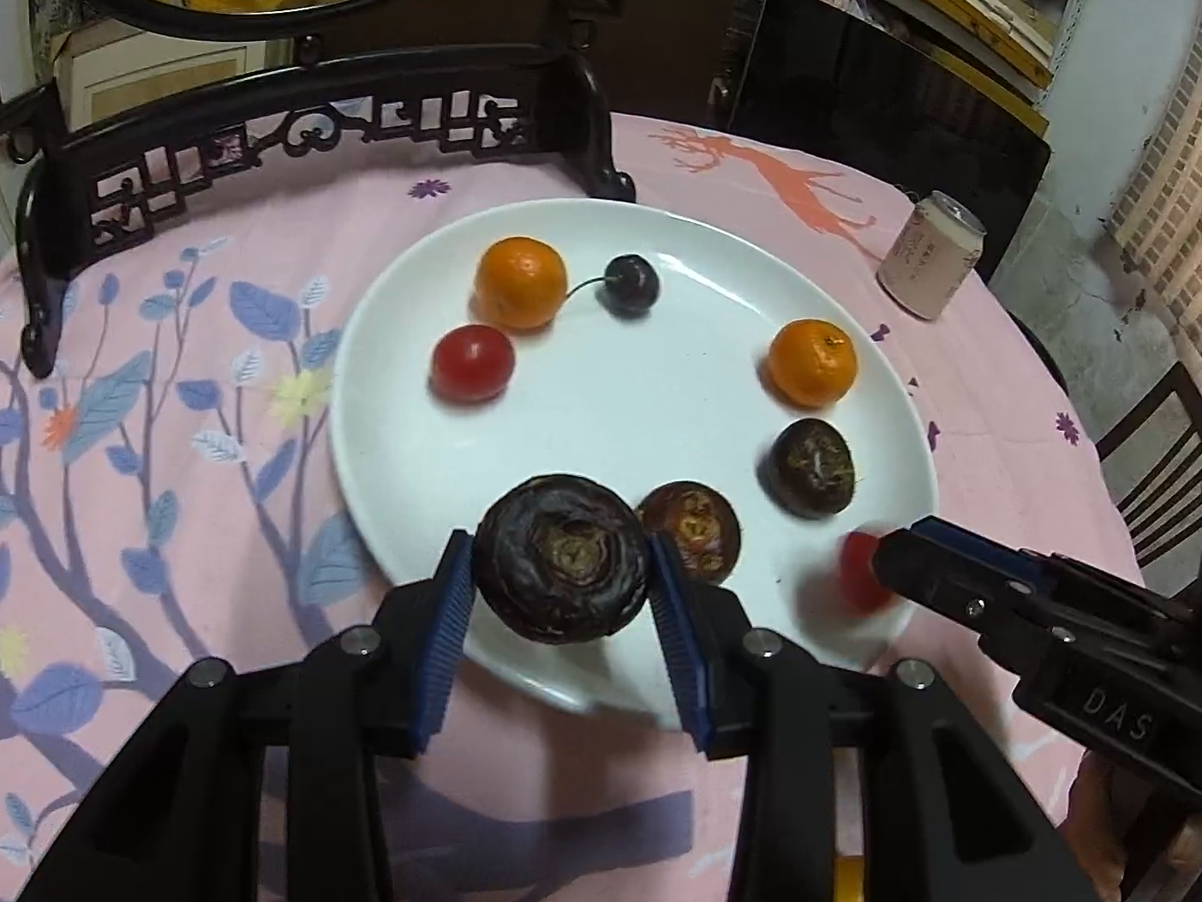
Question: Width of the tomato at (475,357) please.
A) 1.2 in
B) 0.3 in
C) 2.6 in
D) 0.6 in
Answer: A

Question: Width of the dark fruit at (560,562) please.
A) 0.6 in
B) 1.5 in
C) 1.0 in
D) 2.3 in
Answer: B

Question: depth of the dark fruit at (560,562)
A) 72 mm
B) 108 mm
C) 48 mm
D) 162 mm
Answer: B

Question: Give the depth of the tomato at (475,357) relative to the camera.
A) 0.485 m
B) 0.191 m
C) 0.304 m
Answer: B

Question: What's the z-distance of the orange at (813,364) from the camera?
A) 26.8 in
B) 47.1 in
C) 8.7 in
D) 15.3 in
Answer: C

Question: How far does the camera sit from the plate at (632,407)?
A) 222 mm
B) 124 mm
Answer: A

